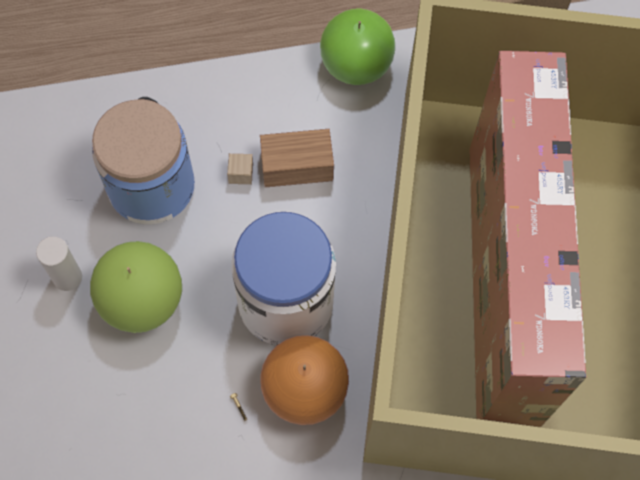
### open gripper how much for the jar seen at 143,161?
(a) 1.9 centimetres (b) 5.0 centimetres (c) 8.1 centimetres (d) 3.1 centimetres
(c) 8.1 centimetres

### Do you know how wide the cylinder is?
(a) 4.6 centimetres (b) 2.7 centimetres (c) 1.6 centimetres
(b) 2.7 centimetres

